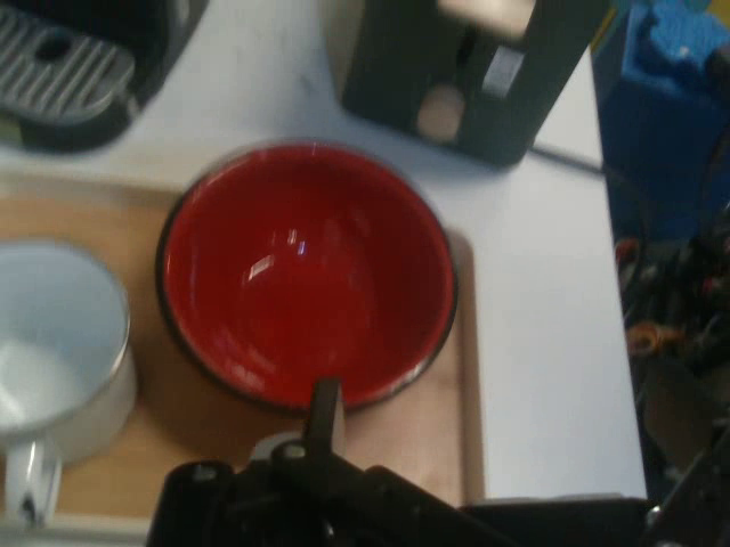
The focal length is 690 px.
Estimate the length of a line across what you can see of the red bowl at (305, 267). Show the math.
Actual span ≈ 15.2 cm
Opposite edges: (159, 279), (454, 272)
Span in the image = √((454 − 159)² + (279 − 272)²) = 295 px
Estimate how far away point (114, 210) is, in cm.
41.5
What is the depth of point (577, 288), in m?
0.459
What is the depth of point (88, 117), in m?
0.418
